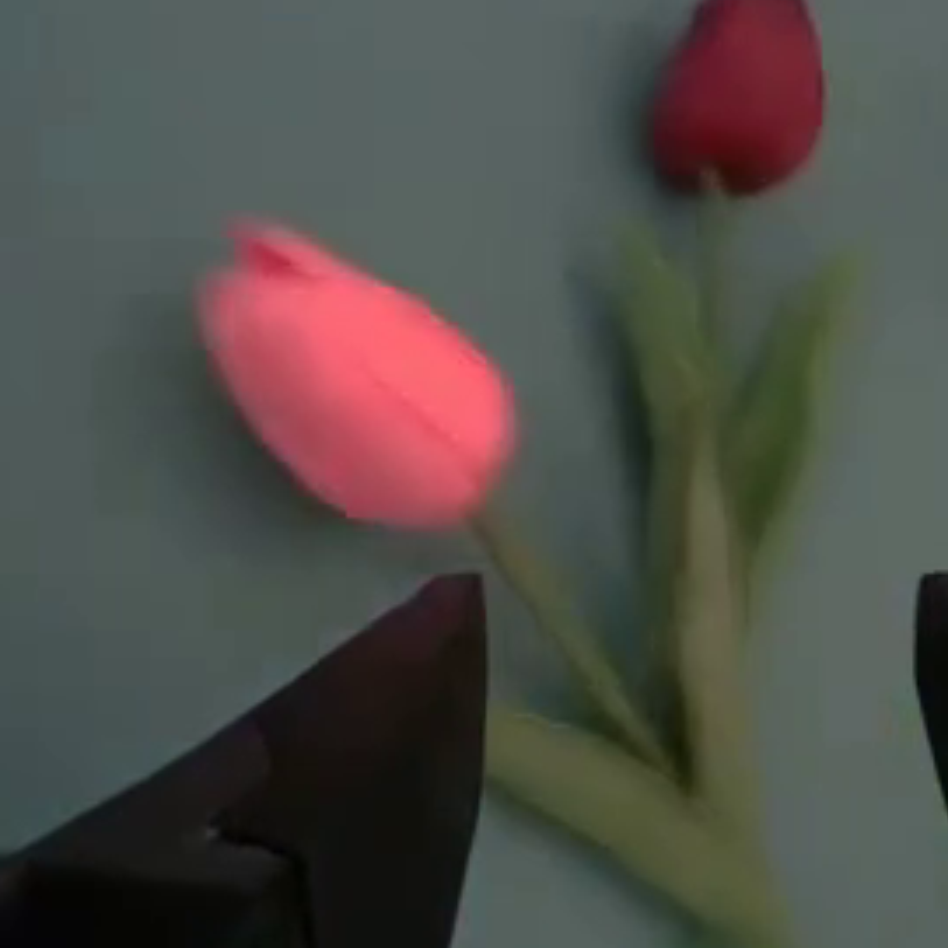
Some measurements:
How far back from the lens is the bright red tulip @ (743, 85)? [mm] ~215mm
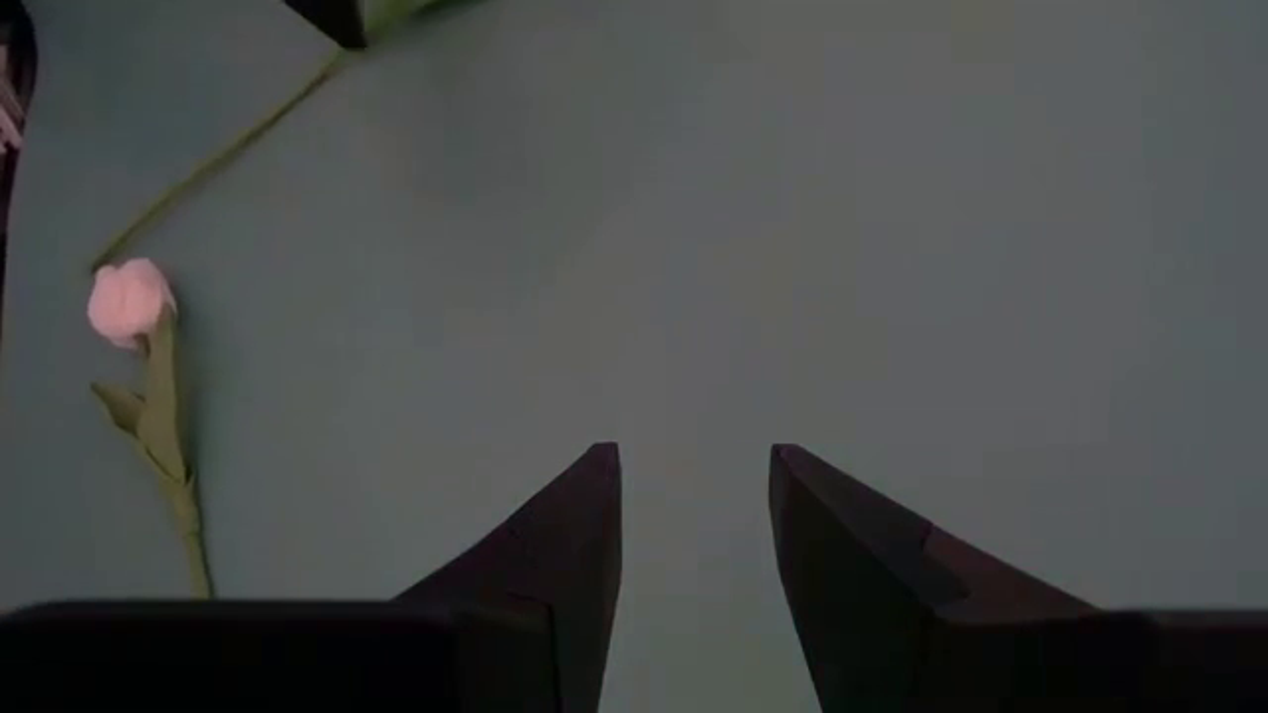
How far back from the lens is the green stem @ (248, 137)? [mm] ~345mm
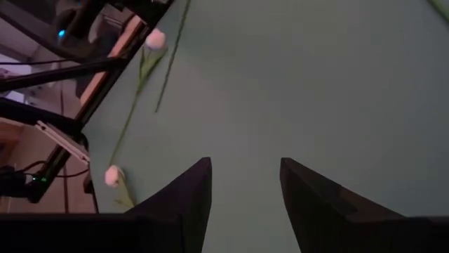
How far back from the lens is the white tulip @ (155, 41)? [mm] ~487mm
